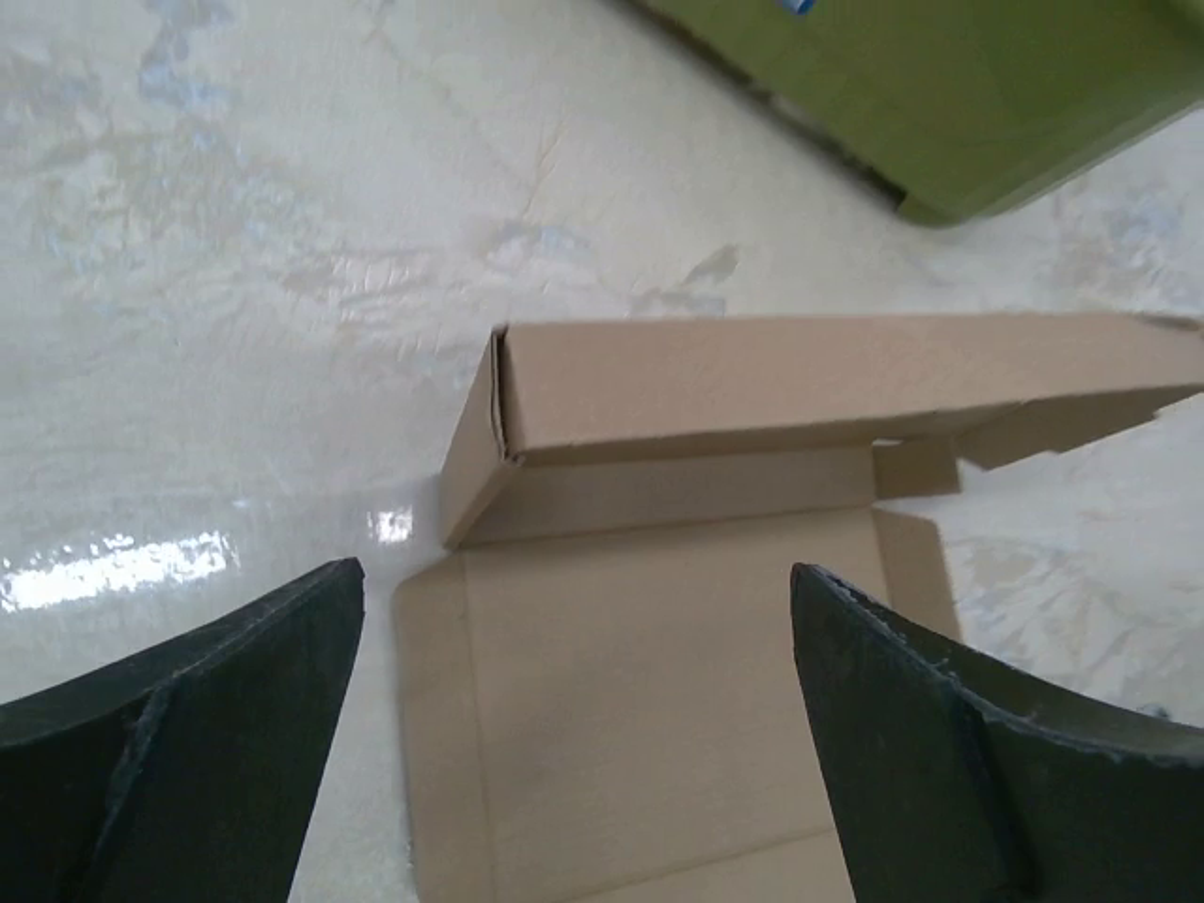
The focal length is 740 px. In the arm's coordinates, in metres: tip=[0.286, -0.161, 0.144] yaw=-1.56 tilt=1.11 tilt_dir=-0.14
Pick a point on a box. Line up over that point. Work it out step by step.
Box: at (608, 742)
Where the gripper would land: (482, 609)
Offset right in the picture ~ 0.049 m
Offset up in the picture ~ -0.050 m
Picture right, in the arm's axes = (cos(yaw), sin(yaw)) = (cos(-1.56), sin(-1.56)) = (0.011, -1.000)
Picture up, in the arm's axes = (-sin(yaw), cos(yaw)) = (1.000, 0.011)
Move = offset right * picture right + offset up * picture up = 0.049 * (0.011, -1.000) + (-0.050) * (1.000, 0.011) = (-0.049, -0.050) m
New position = tip + move = (0.286, -0.161) + (-0.049, -0.050) = (0.237, -0.211) m
Length of the move = sqrt((-0.049)**2 + (-0.050)**2) = 0.070 m
Lined up before the move (within 0.02 m)? 0.070 >= 0.02, so no
